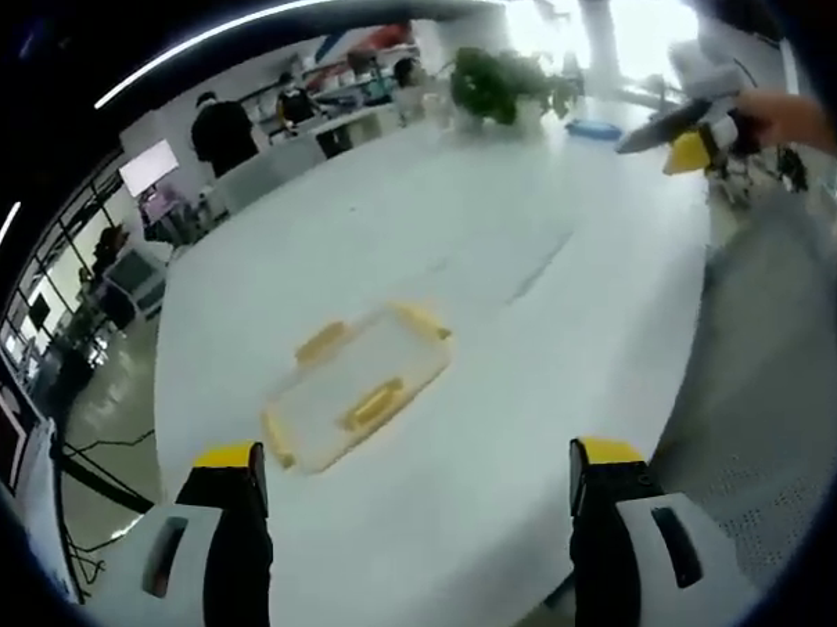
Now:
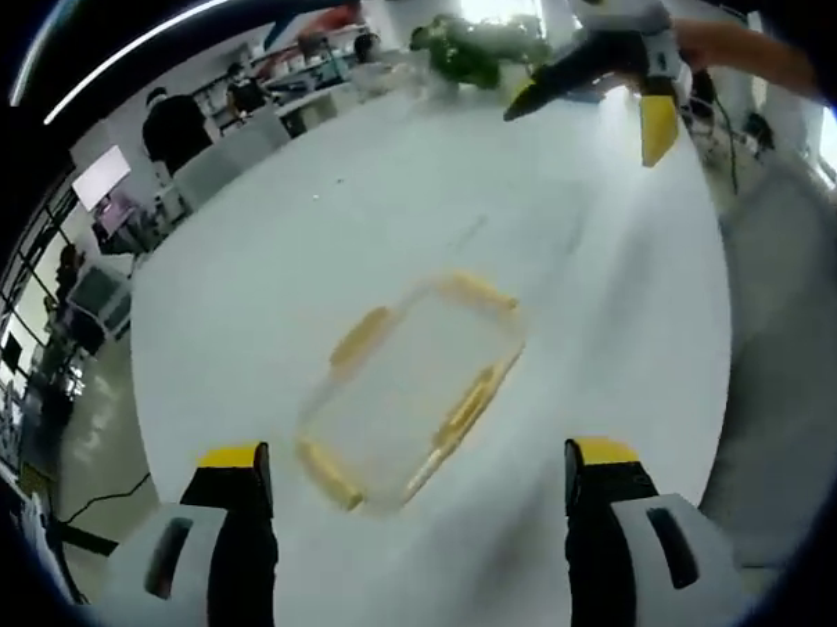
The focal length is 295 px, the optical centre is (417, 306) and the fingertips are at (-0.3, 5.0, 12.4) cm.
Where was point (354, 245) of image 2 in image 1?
[346, 267]
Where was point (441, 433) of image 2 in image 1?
[347, 419]
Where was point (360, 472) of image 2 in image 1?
[297, 442]
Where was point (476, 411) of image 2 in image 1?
[388, 410]
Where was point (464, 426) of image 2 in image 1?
[377, 420]
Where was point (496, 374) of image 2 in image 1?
[410, 385]
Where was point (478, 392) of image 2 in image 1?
[385, 395]
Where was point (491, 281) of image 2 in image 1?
[436, 313]
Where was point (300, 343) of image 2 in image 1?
[284, 342]
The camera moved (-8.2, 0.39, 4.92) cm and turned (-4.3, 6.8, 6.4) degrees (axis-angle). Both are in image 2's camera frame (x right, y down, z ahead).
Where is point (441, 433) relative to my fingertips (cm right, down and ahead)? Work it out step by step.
Match in image 1: (347, 419)
Lens distortion: small
Without the rotation = (347, 419) rotated by (4.3, -6.8, -6.4) degrees = (323, 407)
Shift in x = 323 - 441 = -118 px
Pixels from centre = 323 - 417 = -94 px
Depth = (focal length * move right - pixels from centre * move ahead) / shift = (295 * (-8.2) - (-94) * 4.92) / (-118) = (-2419 - (-462.48)) / (-118) = -1956.52 / (-118) = 16.6 cm
Right of the camera ~ 1.4 cm
Down from the camera ~ 7.7 cm
From the fingertips = (right, down, depth) - fingertips = (1.4, 7.7, 16.6) - (-0.3, 5.0, 12.4) = (1.7, 2.7, 4.2) cm
Is that point where the fingertips would close? no
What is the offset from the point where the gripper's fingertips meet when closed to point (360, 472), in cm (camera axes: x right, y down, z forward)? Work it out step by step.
Match in image 1: (297, 442)
Lens distortion: too large to triangulate
Depth by eye ~ 17.8 cm
Right of the camera ~ -4.0 cm
Down from the camera ~ 11.5 cm
From the fingertips = (right, down, depth) - fingertips = (-4.0, 11.5, 17.8) - (-0.3, 5.0, 12.4) = (-3.7, 6.5, 5.4) cm
Is that point where the fingertips would close? no
